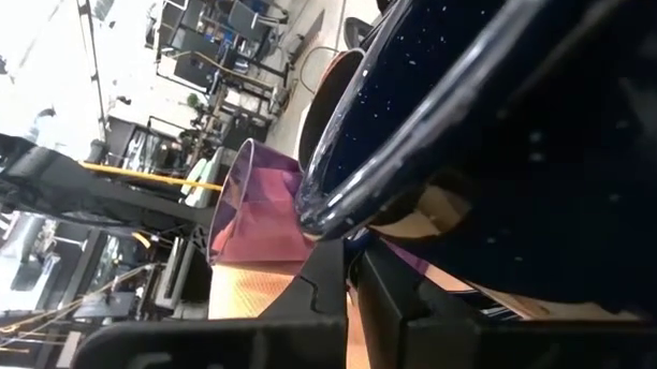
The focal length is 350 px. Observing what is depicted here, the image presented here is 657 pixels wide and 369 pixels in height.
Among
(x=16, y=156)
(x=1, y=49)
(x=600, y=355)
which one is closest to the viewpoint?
(x=600, y=355)

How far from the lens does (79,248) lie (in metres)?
3.437

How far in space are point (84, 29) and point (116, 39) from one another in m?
0.277

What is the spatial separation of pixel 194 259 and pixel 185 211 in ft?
1.368

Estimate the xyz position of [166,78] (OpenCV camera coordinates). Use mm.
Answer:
(-1701, -1112, 3604)

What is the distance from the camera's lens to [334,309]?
0.060m

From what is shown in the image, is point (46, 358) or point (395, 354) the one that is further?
point (46, 358)

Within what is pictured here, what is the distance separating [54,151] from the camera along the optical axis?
0.456m

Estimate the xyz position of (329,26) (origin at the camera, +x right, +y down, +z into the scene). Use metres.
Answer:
(0.004, -1.494, 3.271)

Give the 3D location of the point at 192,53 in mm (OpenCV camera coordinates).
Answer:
(-1423, -1376, 3595)

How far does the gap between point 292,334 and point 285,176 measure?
7.78 inches

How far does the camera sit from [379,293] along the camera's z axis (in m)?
0.077

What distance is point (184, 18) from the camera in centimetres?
353.4

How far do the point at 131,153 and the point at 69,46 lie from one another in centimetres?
111.3

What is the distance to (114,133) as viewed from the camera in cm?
354.9

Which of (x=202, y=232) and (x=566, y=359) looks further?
(x=202, y=232)

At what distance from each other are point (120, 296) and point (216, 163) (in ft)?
9.231

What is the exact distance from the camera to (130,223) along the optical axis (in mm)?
475

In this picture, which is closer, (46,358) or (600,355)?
(600,355)

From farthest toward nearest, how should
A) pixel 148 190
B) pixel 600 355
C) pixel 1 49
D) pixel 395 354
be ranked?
1. pixel 1 49
2. pixel 148 190
3. pixel 395 354
4. pixel 600 355

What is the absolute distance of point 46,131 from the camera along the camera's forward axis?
320.2 centimetres

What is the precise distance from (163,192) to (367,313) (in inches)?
39.37

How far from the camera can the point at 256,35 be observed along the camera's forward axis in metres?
3.677
